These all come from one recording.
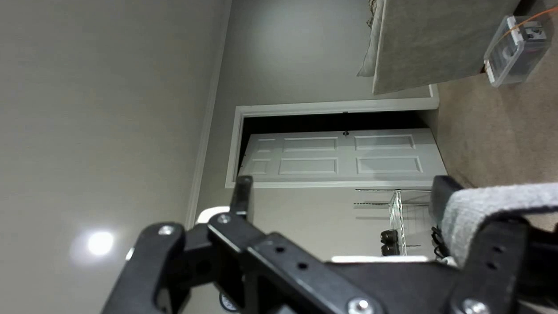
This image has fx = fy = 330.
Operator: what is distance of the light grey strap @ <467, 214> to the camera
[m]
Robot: 0.13 m.
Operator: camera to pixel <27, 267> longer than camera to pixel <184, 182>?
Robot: Nope.
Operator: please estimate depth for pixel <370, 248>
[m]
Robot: 2.75 m.
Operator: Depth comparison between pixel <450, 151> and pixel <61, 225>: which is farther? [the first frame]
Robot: Pixel <450, 151>.
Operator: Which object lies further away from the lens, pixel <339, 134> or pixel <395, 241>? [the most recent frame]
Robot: Pixel <339, 134>.
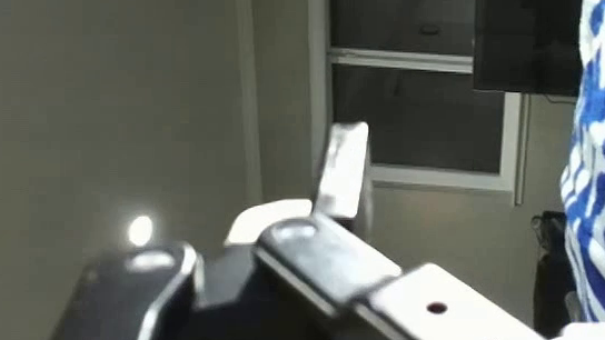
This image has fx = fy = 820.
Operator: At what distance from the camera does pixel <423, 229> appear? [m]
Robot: 4.65 m.
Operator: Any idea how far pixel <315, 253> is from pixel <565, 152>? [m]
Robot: 4.29 m.
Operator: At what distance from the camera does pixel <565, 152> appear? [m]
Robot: 4.17 m.
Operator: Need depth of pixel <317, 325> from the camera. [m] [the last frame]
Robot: 0.11 m.
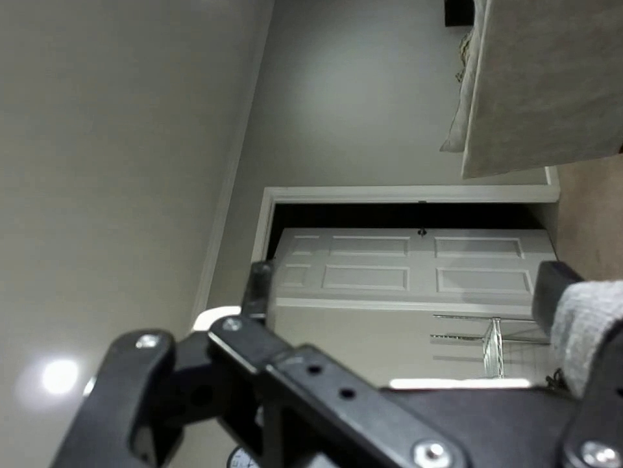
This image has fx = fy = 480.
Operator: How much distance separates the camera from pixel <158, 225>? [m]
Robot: 2.79 m.
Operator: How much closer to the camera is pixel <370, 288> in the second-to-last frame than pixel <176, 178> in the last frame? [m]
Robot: 2.88 m.
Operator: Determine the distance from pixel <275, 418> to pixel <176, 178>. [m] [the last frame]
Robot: 3.02 m.
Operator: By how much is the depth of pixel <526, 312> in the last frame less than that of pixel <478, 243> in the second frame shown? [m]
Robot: 1.67 m.
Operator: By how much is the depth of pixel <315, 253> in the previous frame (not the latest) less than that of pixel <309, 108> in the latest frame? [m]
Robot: 3.85 m.
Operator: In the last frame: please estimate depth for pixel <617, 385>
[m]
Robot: 0.09 m.
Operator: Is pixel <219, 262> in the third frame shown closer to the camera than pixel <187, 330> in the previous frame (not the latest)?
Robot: Nope.
